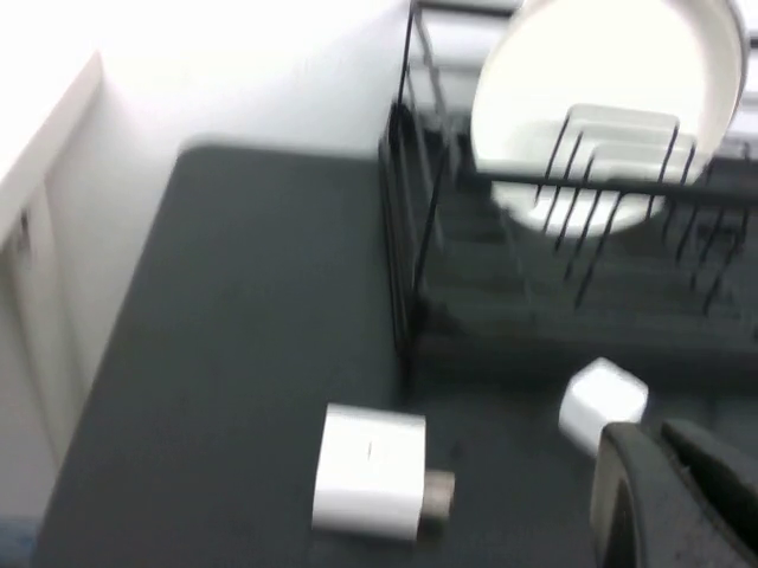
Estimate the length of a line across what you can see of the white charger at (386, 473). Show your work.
Real span ≈ 5.4 cm
Edges: (318, 464), (424, 479)
Apparent span = sqrt((424 - 318)^2 + (479 - 464)^2) = 107 px
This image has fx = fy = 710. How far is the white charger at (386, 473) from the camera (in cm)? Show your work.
Distance from the camera = focal length * real span / apparent span = 710 * 5.4 / 107 = 35.8 cm
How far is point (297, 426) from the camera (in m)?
0.42
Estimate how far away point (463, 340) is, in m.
0.47
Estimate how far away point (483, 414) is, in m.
0.44
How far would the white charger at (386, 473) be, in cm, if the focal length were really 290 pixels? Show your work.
Distance from the camera = focal length * real span / apparent span = 290 * 5.4 / 107 = 14.6 cm
